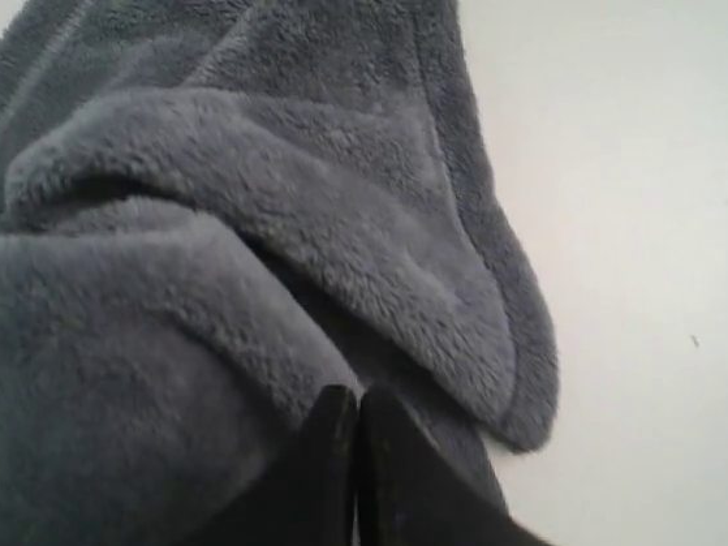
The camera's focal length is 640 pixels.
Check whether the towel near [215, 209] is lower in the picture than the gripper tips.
no

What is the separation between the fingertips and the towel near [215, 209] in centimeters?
9.0 centimetres

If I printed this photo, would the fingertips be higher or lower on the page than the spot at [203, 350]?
lower

